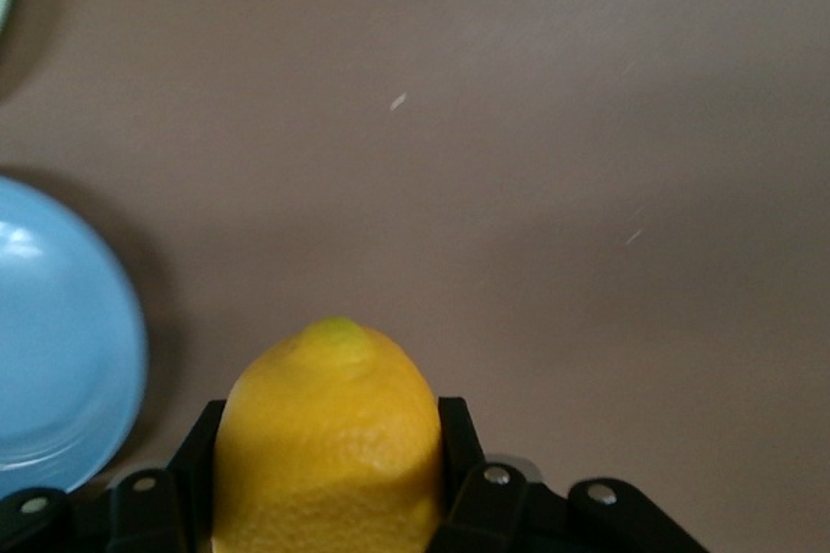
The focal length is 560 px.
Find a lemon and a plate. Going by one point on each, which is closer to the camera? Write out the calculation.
Lemon: at (329, 454), depth ≈ 11.3 cm
Plate: at (28, 353), depth ≈ 31.6 cm
Comparison: 11.3 < 31.6
Closer: lemon
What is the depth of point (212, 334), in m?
0.33
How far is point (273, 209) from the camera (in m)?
0.32
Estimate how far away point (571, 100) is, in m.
0.31
